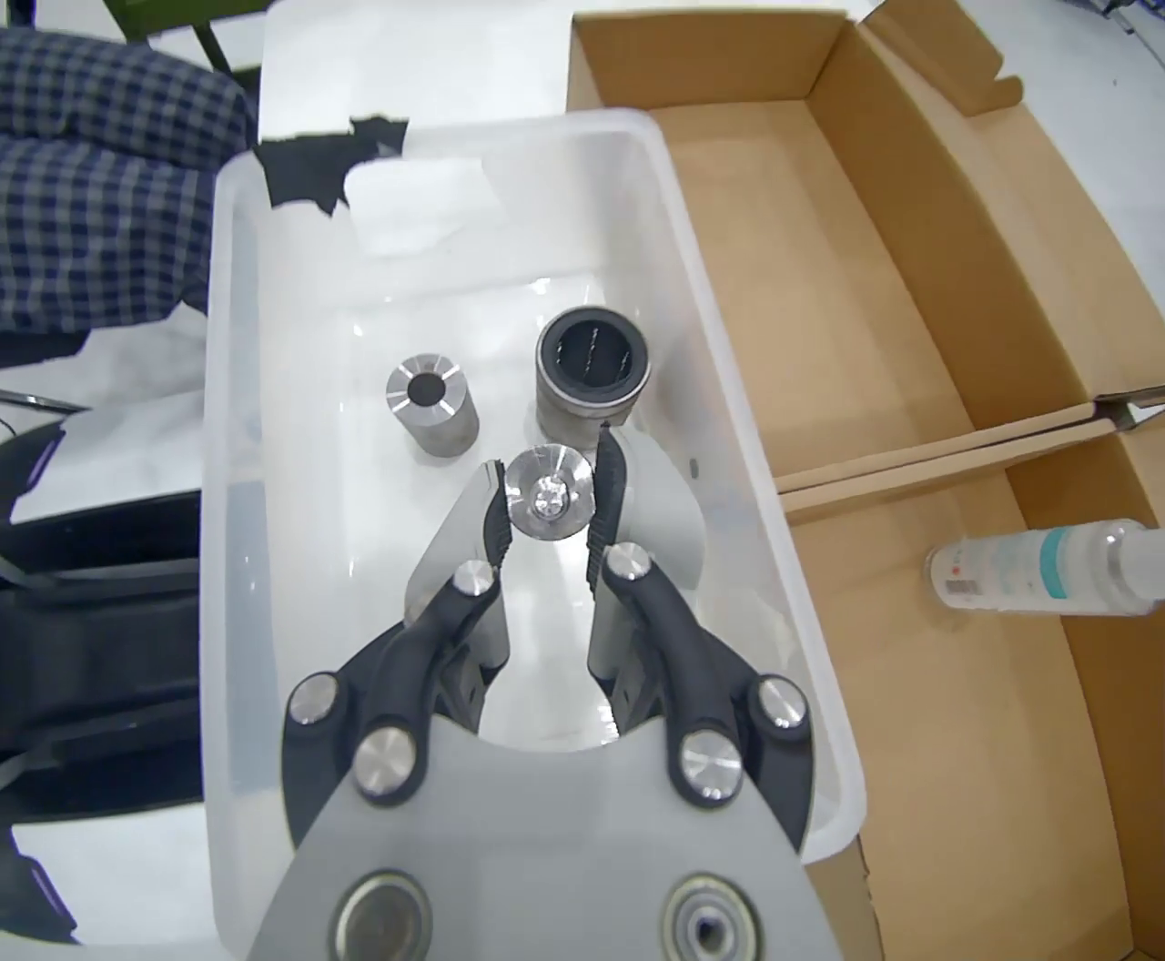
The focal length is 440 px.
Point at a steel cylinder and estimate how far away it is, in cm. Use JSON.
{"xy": [433, 409], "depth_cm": 20.2}
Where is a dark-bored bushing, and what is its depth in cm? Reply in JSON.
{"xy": [590, 365], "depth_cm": 21.6}
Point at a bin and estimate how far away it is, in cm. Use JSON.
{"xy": [218, 511], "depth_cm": 14.1}
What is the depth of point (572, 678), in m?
0.221
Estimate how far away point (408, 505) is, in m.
0.240
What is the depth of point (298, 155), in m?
0.179
